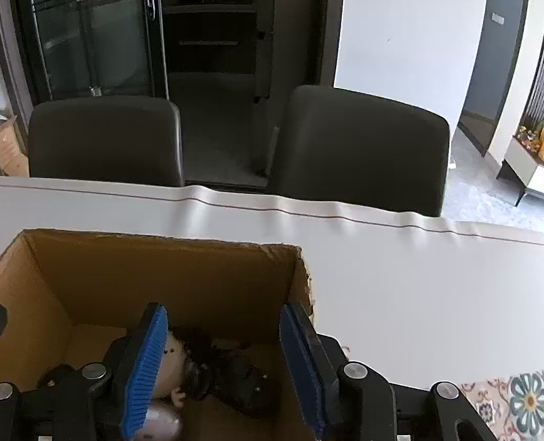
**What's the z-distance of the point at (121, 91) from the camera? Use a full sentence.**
The point at (121, 91) has a depth from the camera of 131.5 cm.

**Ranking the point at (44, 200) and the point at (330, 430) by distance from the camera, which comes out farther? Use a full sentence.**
As for the point at (44, 200) and the point at (330, 430), the farther away is the point at (44, 200).

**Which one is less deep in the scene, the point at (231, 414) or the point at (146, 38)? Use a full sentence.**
Between the point at (231, 414) and the point at (146, 38), the one more in the foreground is the point at (231, 414).

